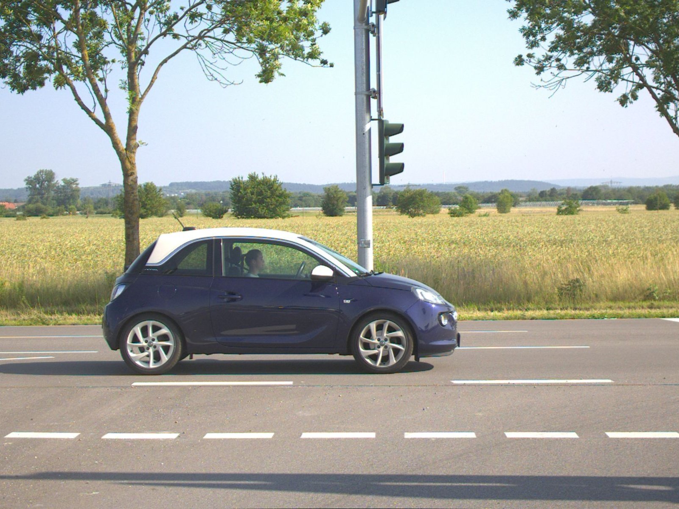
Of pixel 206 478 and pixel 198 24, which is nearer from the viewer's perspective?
pixel 206 478

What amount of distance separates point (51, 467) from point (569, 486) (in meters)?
3.15

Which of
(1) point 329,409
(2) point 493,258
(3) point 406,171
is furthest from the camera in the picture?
(2) point 493,258

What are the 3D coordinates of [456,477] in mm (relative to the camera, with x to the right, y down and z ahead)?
(698, 1320, 8662)

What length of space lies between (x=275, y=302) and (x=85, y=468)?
18.9 feet

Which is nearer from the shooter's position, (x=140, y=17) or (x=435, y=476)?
(x=435, y=476)

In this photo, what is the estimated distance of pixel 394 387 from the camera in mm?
13370

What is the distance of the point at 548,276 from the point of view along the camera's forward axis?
122 ft

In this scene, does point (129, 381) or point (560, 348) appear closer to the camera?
point (129, 381)

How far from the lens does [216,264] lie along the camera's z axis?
15.5m

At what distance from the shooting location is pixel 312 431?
1044 centimetres

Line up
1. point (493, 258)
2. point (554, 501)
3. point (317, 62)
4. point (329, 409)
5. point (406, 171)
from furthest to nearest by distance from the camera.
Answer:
point (493, 258) > point (317, 62) > point (406, 171) > point (329, 409) > point (554, 501)

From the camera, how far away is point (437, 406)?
11977mm

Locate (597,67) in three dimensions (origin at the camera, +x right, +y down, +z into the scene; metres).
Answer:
(6.89, -4.97, 38.85)

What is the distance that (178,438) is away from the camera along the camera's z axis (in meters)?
10.2

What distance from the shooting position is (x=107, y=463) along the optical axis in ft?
29.8

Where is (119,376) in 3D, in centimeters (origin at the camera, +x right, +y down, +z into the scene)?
(-220, 121, 1455)

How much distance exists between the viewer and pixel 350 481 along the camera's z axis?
8.43 metres

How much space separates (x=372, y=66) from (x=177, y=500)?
18369mm

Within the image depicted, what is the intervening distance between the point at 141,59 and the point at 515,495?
28.3m

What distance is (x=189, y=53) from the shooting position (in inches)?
1361

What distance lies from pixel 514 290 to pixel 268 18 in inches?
339

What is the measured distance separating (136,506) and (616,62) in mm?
31718
